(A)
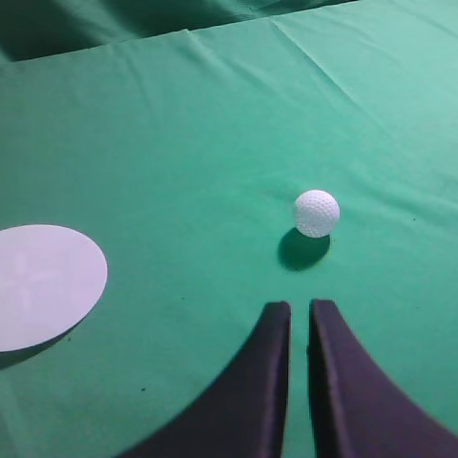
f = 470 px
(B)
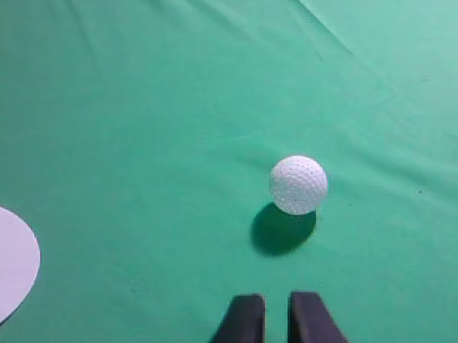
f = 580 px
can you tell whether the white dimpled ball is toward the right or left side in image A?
right
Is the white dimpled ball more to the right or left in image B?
right
